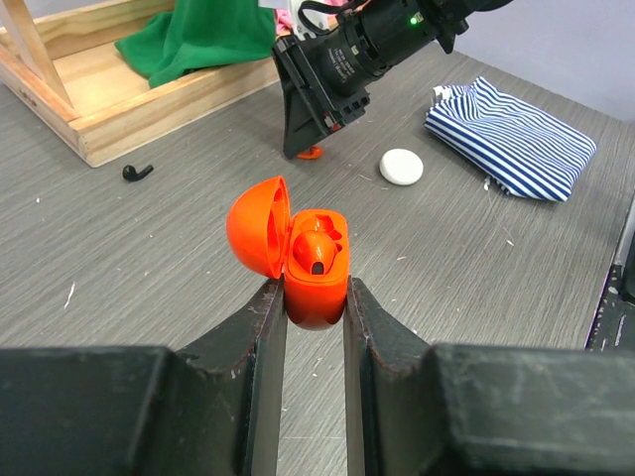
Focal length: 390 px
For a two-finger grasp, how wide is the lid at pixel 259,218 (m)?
0.02 meters
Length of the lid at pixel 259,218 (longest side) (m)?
0.03 meters
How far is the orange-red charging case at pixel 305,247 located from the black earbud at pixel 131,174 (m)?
0.34 meters
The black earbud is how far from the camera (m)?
0.40 meters
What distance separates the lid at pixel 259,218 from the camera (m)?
0.11 meters
